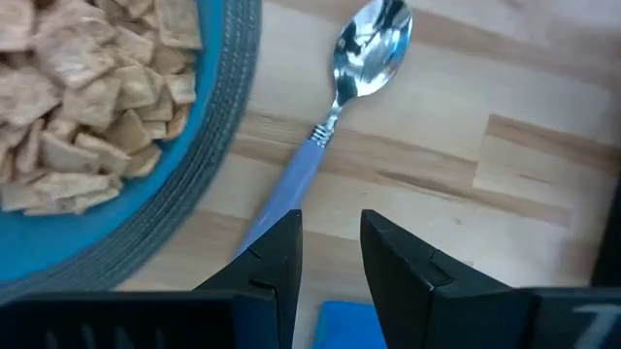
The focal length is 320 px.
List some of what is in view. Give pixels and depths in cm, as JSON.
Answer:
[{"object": "spoon", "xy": [340, 101], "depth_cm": 17.2}, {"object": "mat", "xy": [218, 127], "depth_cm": 16.7}, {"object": "bare table", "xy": [505, 145], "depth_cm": 18.9}]

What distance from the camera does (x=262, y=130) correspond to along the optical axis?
0.173m

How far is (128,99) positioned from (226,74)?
5.2 cm

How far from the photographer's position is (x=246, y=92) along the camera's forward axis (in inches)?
6.67

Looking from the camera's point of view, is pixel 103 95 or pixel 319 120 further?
pixel 319 120

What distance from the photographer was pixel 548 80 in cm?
18.7

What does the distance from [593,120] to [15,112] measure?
11.57 inches

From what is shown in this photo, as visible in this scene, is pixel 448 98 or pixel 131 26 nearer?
pixel 131 26

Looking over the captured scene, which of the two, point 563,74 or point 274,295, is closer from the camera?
point 274,295

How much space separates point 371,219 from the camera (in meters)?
0.096

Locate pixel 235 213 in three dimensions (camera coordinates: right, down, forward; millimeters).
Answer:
(-42, 21, 176)

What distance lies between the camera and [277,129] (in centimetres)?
17.4

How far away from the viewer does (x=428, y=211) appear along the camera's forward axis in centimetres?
18.9

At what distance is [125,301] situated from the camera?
0.033 meters

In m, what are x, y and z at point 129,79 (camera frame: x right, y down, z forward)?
(-0.075, -0.040, 0.128)

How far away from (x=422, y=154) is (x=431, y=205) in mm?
31

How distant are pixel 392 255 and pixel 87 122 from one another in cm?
12.6

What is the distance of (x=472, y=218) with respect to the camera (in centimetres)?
19.2
